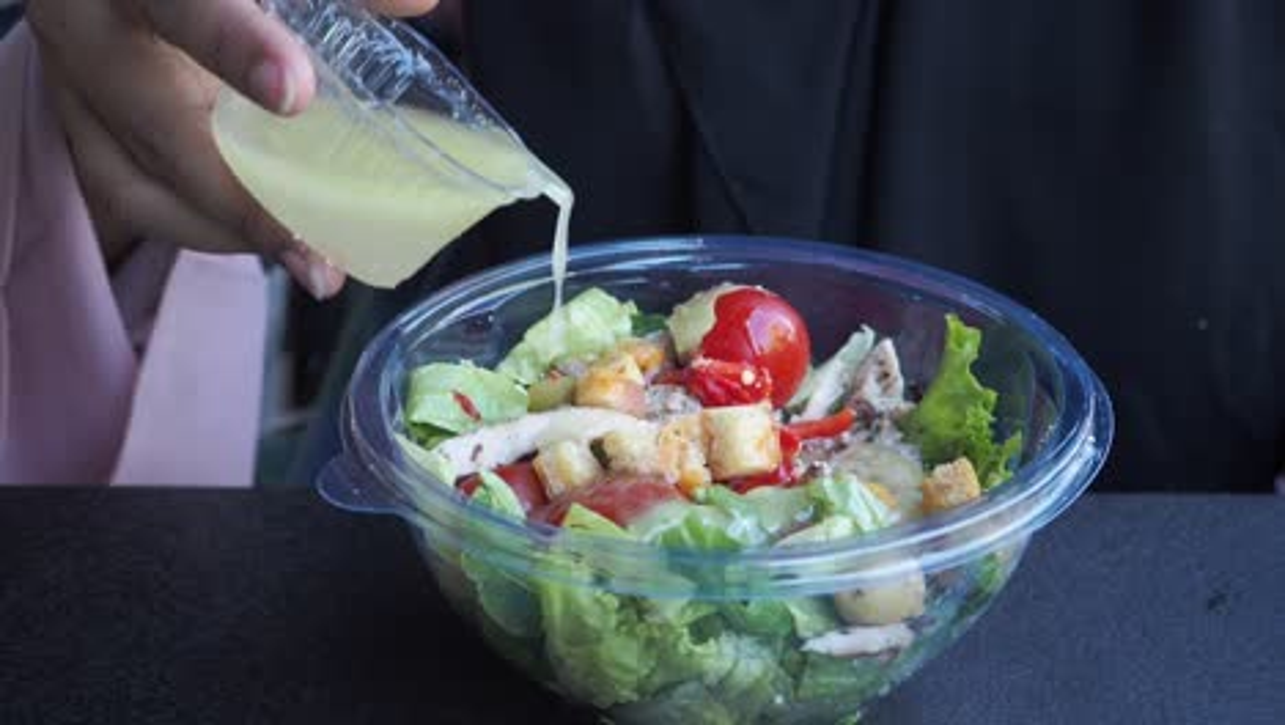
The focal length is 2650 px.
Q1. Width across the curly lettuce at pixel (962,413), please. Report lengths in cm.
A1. About 2.4 centimetres

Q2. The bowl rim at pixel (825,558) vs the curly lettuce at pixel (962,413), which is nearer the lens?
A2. The bowl rim

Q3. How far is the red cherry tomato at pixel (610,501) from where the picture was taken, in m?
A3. About 0.607 metres

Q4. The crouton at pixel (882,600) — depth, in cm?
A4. About 58.5 centimetres

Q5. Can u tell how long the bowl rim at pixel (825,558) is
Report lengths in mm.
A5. About 175 millimetres

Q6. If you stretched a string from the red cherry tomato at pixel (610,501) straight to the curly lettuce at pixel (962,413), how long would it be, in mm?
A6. About 109 millimetres

